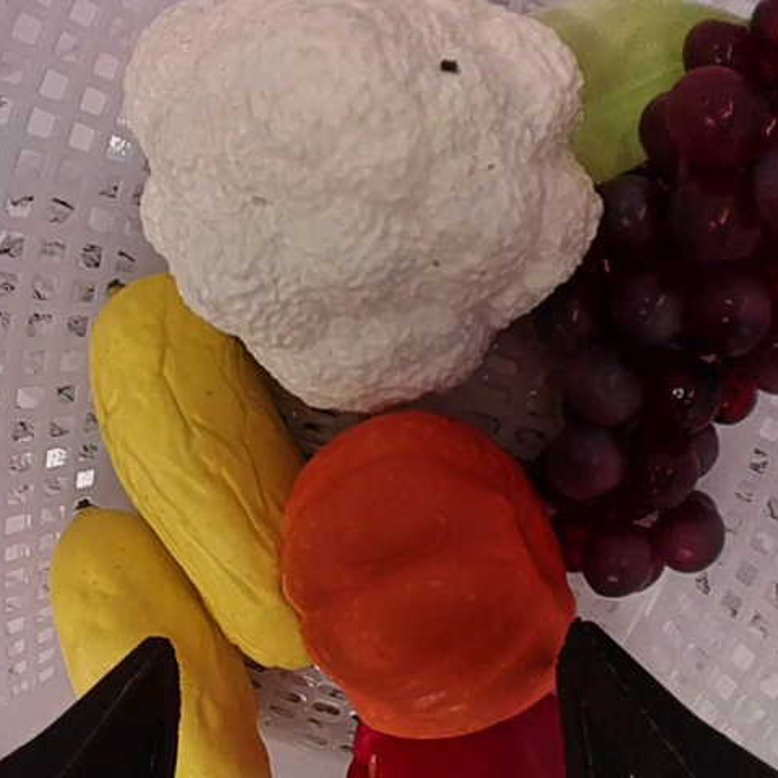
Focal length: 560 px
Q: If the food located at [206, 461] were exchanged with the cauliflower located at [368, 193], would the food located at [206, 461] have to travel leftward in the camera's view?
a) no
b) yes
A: a
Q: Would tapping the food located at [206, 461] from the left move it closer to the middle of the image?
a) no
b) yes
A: b
